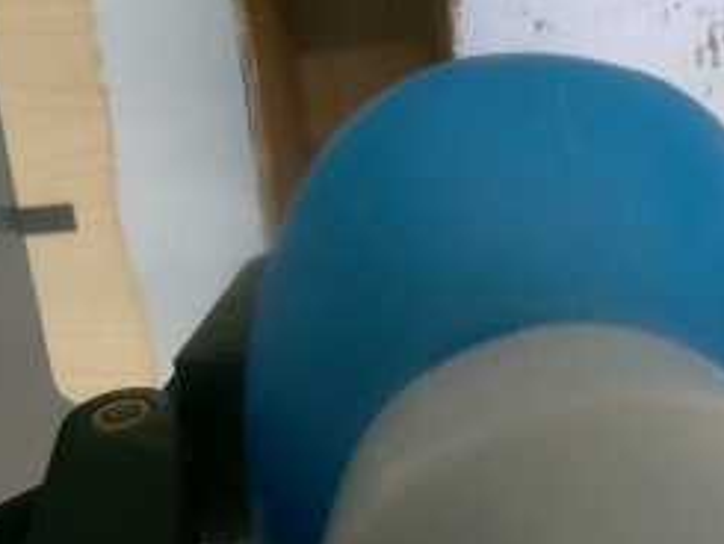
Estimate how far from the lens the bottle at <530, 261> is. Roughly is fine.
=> Approx. 0.08 metres.
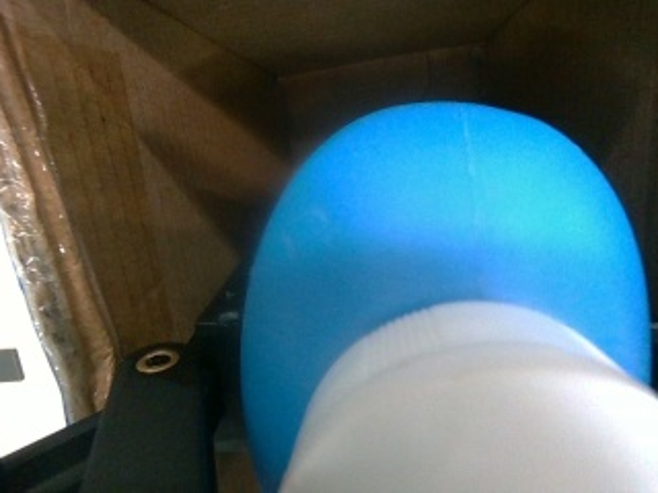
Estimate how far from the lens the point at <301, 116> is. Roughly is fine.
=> Approx. 0.21 metres.
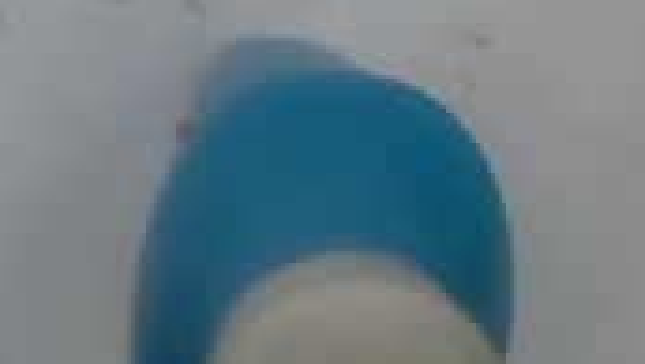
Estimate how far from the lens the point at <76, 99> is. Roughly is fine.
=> Approx. 0.25 metres.
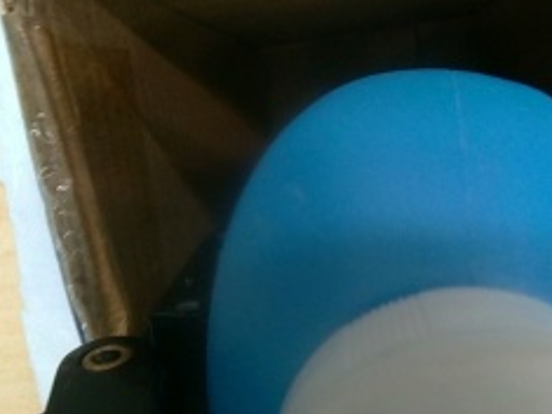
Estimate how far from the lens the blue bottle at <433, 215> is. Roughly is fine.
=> Approx. 0.07 metres.
